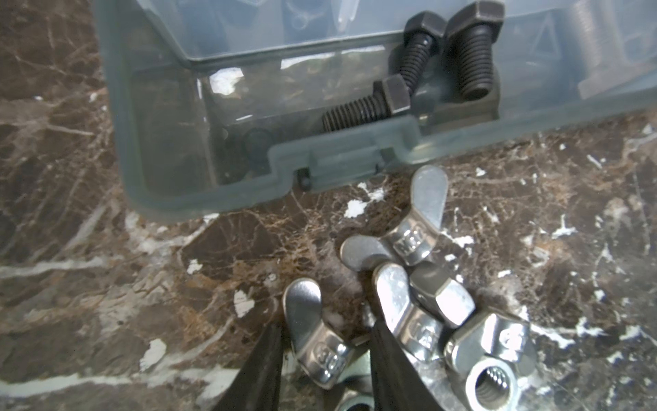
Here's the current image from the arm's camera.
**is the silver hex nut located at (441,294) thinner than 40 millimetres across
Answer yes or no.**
yes

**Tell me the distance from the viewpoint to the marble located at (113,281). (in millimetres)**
That's 94 millimetres.

